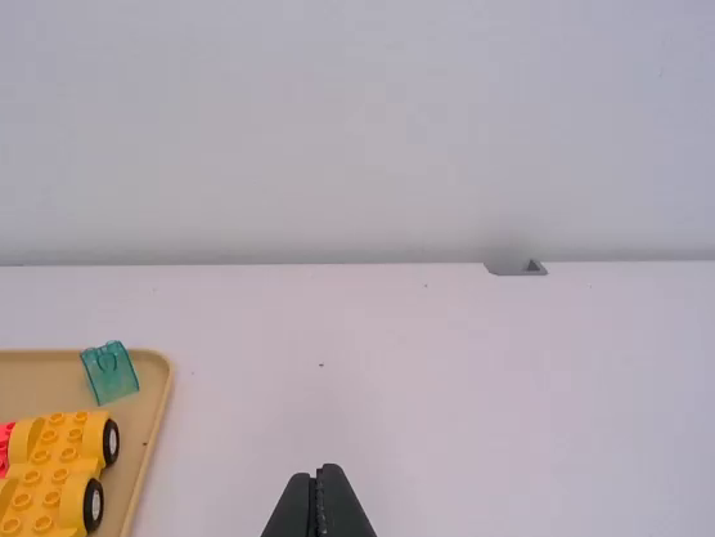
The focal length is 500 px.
The TCP must translate sideways to align with the tan tray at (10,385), by 9 in left.
The fingertips would come level with the tan tray after a forward move of 10 in.
